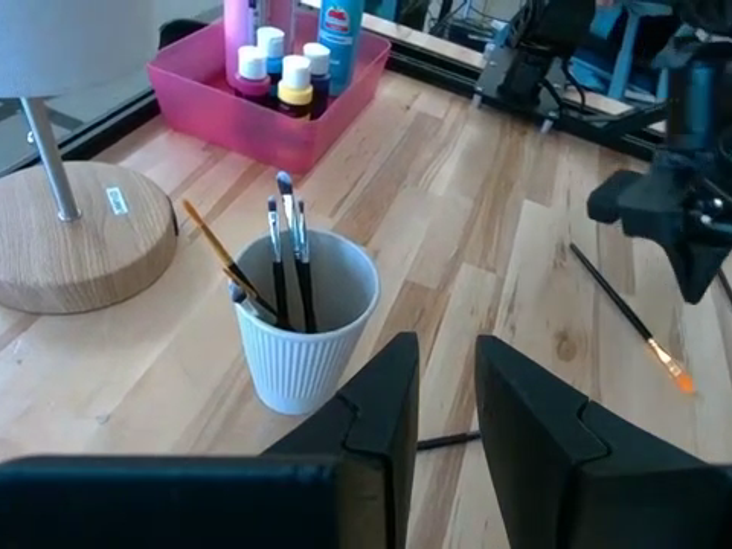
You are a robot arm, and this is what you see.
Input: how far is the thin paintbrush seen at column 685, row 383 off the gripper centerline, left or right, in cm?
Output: right by 23.8
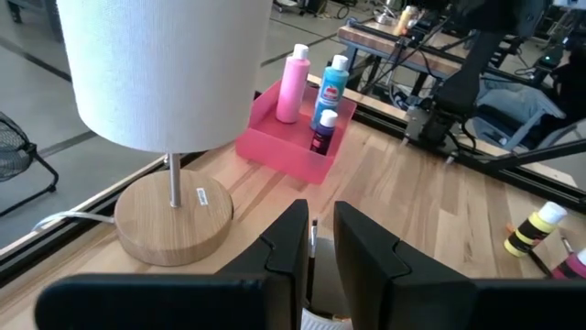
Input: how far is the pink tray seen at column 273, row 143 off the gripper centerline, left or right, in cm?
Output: left by 4.7
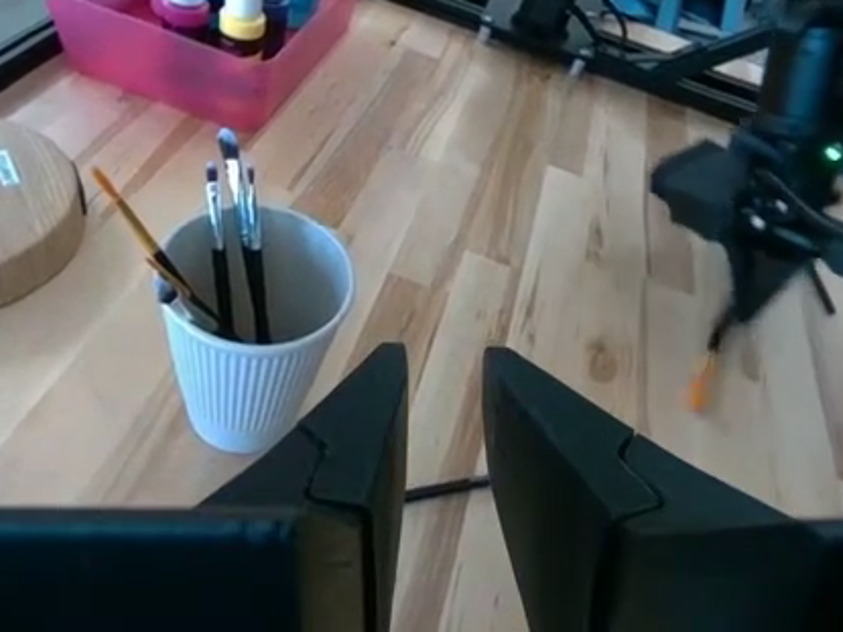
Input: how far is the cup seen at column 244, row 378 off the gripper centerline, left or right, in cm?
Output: left by 6.8
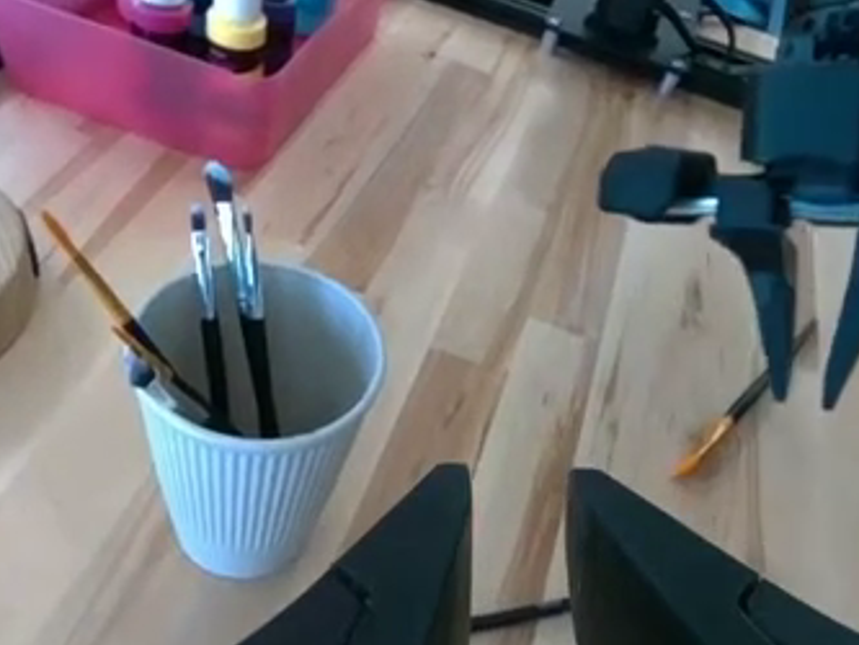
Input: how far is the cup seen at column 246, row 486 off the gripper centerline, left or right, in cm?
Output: left by 7.4
